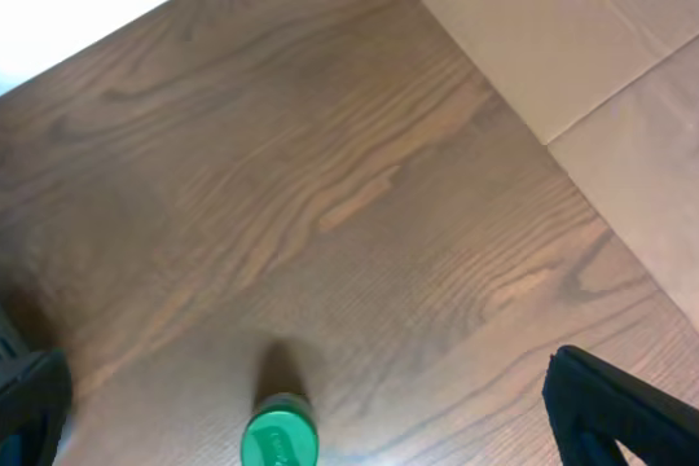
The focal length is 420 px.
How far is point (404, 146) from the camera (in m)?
0.490
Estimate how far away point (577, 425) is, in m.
0.087
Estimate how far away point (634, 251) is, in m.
0.467
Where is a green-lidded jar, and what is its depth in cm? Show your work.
Pixel: (281, 442)
Opposite edges: (246, 429), (315, 429)
Size in the image = 315 − 246 = 69 px
Physical size ≈ 5.8 cm
Distance from the camera = focal length × physical size ÷ size in the image = 420 × 5.8 ÷ 69 = 35.3 cm
